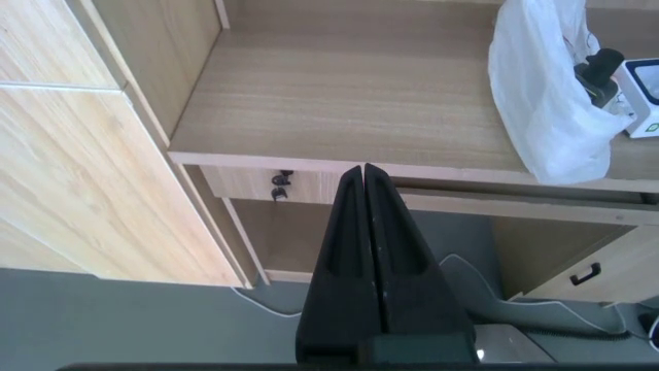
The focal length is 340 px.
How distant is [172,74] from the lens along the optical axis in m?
0.530

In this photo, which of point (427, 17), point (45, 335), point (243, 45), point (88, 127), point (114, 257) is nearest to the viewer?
point (88, 127)

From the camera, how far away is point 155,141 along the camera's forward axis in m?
0.508

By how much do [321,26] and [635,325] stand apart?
1280 millimetres

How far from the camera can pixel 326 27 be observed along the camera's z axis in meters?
0.710

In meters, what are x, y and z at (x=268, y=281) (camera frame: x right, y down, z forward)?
(-0.190, 0.285, 1.102)

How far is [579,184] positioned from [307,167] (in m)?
0.407

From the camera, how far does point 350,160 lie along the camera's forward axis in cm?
50.8

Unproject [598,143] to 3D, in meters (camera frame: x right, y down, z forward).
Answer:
(0.336, -0.060, 0.425)

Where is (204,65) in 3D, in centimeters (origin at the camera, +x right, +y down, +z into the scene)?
(-22.6, -23.3, 63.0)

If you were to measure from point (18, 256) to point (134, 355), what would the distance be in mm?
417

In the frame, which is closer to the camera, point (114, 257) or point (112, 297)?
point (114, 257)

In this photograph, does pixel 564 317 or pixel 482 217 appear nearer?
pixel 564 317

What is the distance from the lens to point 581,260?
785mm

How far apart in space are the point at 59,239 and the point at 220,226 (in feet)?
1.371

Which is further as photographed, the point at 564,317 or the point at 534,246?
the point at 564,317

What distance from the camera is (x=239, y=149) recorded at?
0.518 m

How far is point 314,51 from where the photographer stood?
662 millimetres

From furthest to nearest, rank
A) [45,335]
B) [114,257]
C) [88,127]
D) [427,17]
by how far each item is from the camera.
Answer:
[45,335] → [114,257] → [427,17] → [88,127]

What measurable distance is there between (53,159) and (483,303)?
3.799 feet

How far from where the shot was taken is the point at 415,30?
711 mm

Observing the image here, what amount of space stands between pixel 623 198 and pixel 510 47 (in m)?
0.342

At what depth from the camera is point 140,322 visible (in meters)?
1.065
